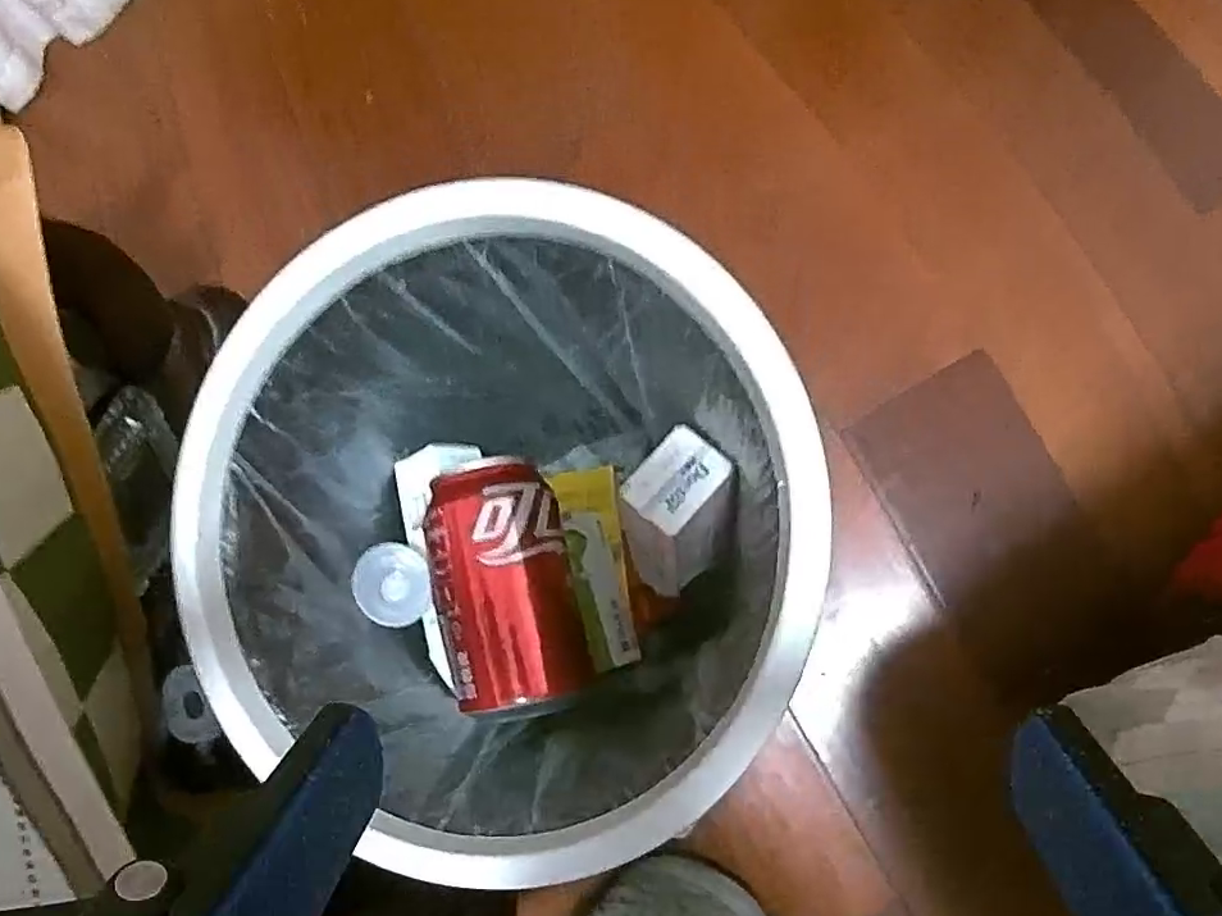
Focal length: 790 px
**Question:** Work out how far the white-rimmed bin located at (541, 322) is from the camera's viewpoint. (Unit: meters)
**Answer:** ~0.335 meters

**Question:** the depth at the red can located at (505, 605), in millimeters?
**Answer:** ~324 millimeters

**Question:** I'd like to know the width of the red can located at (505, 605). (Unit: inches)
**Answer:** ~2.4 inches

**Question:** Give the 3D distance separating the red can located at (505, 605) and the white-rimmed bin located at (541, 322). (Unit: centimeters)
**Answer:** ~12.3 centimeters

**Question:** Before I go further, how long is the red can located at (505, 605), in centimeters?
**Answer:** ~10.6 centimeters

